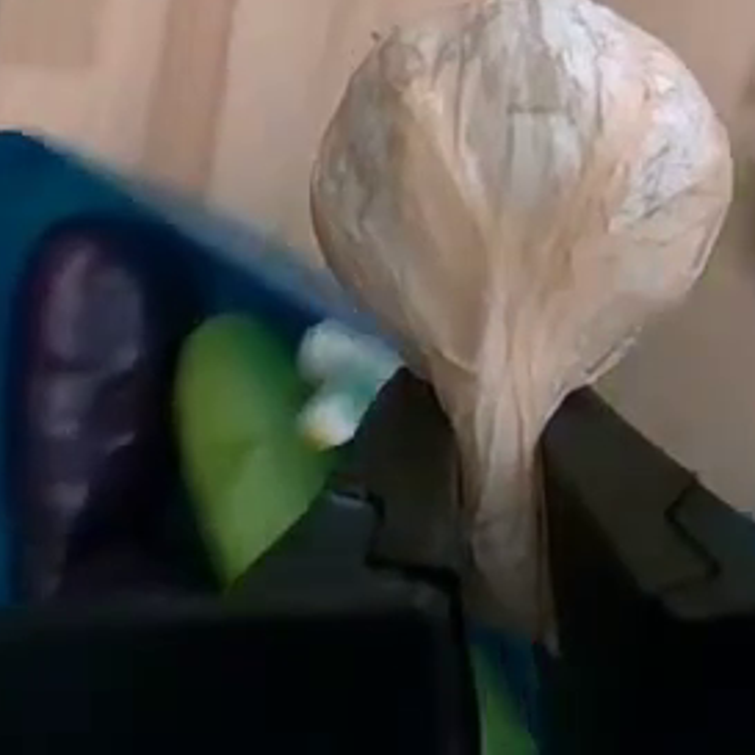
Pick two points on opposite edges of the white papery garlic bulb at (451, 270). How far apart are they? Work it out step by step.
Physical size ≈ 4.1 cm
Edge pixels: (314, 215), (632, 344)
Size in the image = √((632 − 314)² + (344 − 215)²) = 343 px
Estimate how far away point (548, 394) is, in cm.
9.6
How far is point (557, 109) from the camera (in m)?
0.096
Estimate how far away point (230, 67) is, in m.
0.270
